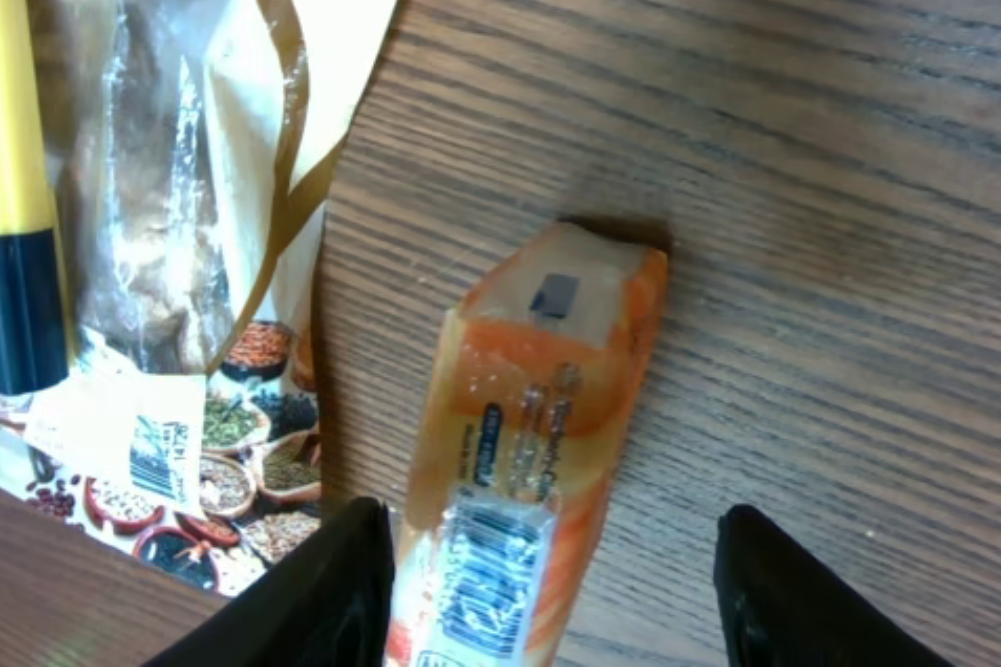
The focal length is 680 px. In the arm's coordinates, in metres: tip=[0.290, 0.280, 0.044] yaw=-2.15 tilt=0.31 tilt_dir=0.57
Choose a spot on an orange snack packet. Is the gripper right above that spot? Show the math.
Orange snack packet: at (555, 324)
Spot straight below the gripper: (562, 528)
Gap right in the picture ≈ -0.003 m
Gap up in the picture ≈ 0.029 m
Picture right, in the arm's axes = (cos(yaw), sin(yaw)) = (cos(-2.15), sin(-2.15)) = (-0.547, -0.837)
Picture up, in the arm's axes = (-sin(yaw), cos(yaw)) = (0.837, -0.547)
Move = gap right * picture right + gap up * picture up = -0.003 * (-0.547, -0.837) + 0.029 * (0.837, -0.547) = (0.026, -0.013) m
Goal = tip + move = (0.290, 0.280) + (0.026, -0.013) = (0.316, 0.267) m
Length of the move = sqrt(0.026^2 + (-0.013)^2) = 0.029 m
Lined up (within 0.02 m)? 0.029 >= 0.02, so no
